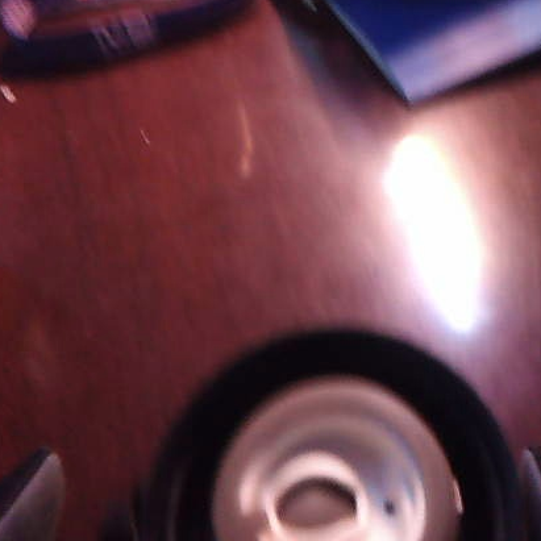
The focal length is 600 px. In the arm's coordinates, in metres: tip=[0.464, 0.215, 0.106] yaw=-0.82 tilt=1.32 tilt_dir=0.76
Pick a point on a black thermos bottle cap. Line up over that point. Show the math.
Black thermos bottle cap: pixel (331, 441)
Going straight down, the gripper lands at: (296, 476)
Offset right in the image ~ 0.005 m
Offset up in the image ~ 0.006 m
Image right, in the arm's axes = (cos(yaw), sin(yaw)) = (cos(-0.82), sin(-0.82)) = (0.682, -0.731)
Image up, in the arm's axes = (-sin(yaw), cos(yaw)) = (0.731, 0.682)
Move = offset right * image right + offset up * image up = 0.005 * (0.682, -0.731) + 0.006 * (0.731, 0.682) = (0.008, 0.000) m
Target = tip + move = (0.464, 0.215) + (0.008, 0.000) = (0.472, 0.215) m
Length of the move = sqrt(0.008**2 + 0.000**2) = 0.008 m
Lined up already (within 0.02 m)? 0.008 < 0.02, so yes
